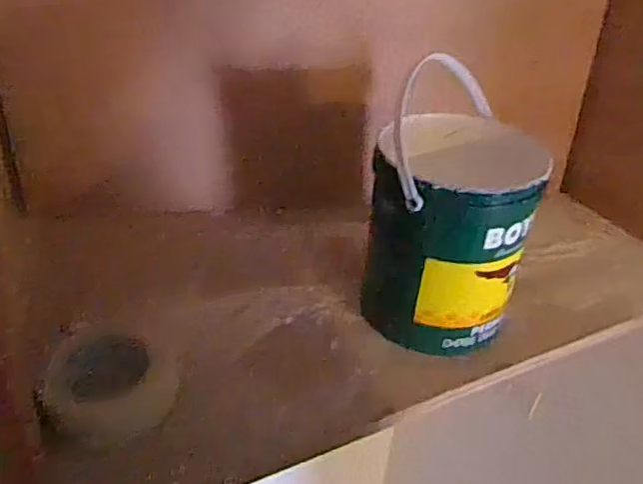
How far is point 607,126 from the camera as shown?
0.85 meters

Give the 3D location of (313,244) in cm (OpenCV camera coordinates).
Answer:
(-1.1, 0.3, 79.6)

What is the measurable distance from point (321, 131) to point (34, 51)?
1.267 feet

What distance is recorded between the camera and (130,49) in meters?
0.82

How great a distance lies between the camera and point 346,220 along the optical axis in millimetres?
812

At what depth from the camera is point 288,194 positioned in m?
0.82

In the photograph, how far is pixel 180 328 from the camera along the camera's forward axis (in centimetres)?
61.0

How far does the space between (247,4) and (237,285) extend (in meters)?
0.39

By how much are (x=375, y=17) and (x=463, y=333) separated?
0.47m

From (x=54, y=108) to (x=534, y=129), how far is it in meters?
0.69

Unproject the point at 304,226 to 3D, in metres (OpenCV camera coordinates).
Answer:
(-0.024, -0.021, 0.814)

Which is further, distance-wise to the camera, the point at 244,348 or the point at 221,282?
the point at 221,282

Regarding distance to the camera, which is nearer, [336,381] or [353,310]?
[336,381]

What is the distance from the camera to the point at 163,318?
0.62 m

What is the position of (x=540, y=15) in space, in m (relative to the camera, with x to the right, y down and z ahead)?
(0.312, -0.322, 0.844)

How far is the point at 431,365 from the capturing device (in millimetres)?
612

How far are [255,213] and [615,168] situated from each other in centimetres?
51.9

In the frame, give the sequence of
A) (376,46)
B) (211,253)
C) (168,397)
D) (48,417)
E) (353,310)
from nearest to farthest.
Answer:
(48,417), (168,397), (353,310), (211,253), (376,46)

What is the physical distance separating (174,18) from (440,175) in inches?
16.86

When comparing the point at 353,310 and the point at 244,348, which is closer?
the point at 244,348

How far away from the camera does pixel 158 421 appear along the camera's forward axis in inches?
21.21

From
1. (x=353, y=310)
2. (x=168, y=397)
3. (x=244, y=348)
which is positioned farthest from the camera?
(x=353, y=310)

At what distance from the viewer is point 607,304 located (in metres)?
0.71
